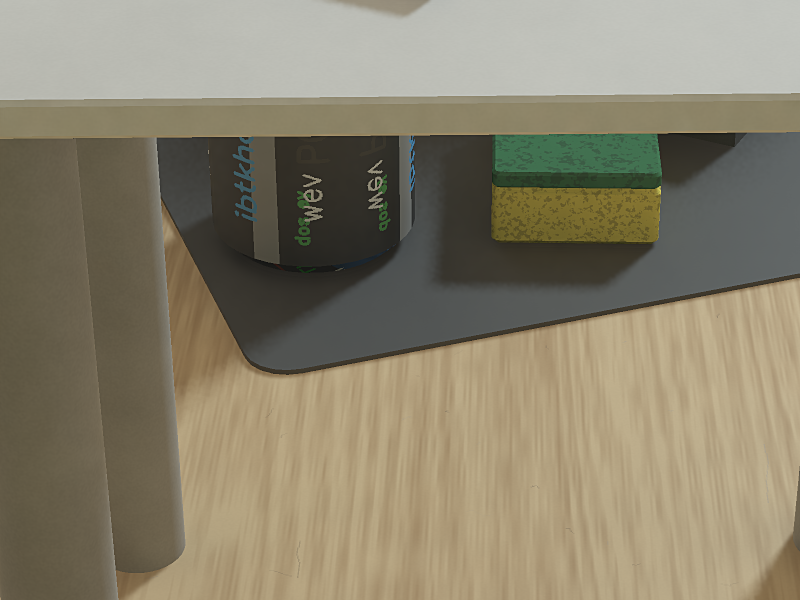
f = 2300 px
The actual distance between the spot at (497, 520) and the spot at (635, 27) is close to 24 centimeters.
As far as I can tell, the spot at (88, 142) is 57 centimeters from the camera.
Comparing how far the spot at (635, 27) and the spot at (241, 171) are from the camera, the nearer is the spot at (635, 27).
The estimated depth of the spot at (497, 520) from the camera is 66 centimeters.
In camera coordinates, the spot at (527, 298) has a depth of 76 centimeters.
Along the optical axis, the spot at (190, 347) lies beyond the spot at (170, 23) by 29 centimeters.
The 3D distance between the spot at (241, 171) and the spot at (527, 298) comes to 10 centimeters.
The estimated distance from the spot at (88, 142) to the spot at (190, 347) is 18 centimeters.
